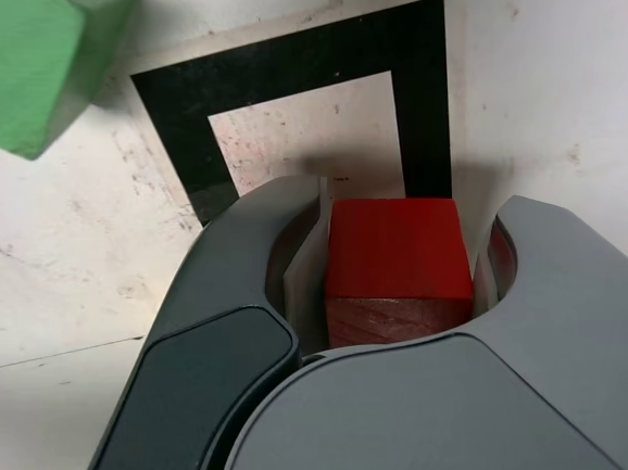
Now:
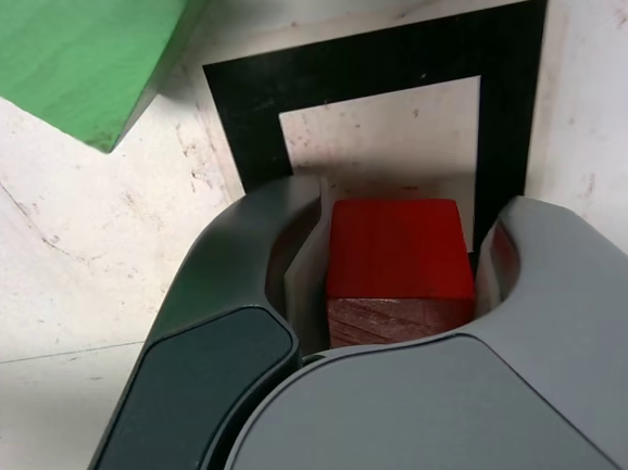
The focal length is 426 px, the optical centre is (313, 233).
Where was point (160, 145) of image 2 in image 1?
[99, 153]
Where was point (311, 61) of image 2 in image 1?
[231, 65]
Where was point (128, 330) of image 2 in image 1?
[91, 333]
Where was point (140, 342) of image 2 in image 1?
[106, 344]
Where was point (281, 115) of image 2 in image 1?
[210, 117]
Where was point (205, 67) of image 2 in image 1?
[133, 77]
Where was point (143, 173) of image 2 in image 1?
[87, 179]
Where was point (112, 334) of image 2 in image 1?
[76, 338]
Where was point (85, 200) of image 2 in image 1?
[33, 208]
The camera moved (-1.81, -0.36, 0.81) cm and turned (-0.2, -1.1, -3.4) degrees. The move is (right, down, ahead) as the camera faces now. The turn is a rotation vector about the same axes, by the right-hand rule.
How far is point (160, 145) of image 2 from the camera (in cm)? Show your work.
In image 1: (99, 153)
Lens distortion: small
With the camera's turn undone = (99, 153) rotated by (0.2, 1.1, 3.4) degrees = (114, 140)
Disparity in x = 114 − 160 = -46 px
Pixels from centre = 114 − 313 = -199 px
Depth = (focal length × move right − pixels from centre × move ahead) / disparity = (426 × (-1.81) − (-199) × 0.81) / (-46) = (-771.06 − (-161.19)) / (-46) = -609.87 / (-46) = 13.3 cm
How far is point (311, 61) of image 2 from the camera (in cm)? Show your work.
In image 1: (231, 65)
Lens distortion: small
With the camera's turn undone = (231, 65) rotated by (0.2, 1.1, 3.4) degrees = (249, 60)
Disparity in x = 249 − 311 = -62 px
Pixels from centre = 249 − 313 = -64 px
Depth = (focal length × move right − pixels from centre × move ahead) / disparity = (426 × (-1.81) − (-64) × 0.81) / (-62) = (-771.06 − (-51.84)) / (-62) = -719.22 / (-62) = 11.6 cm
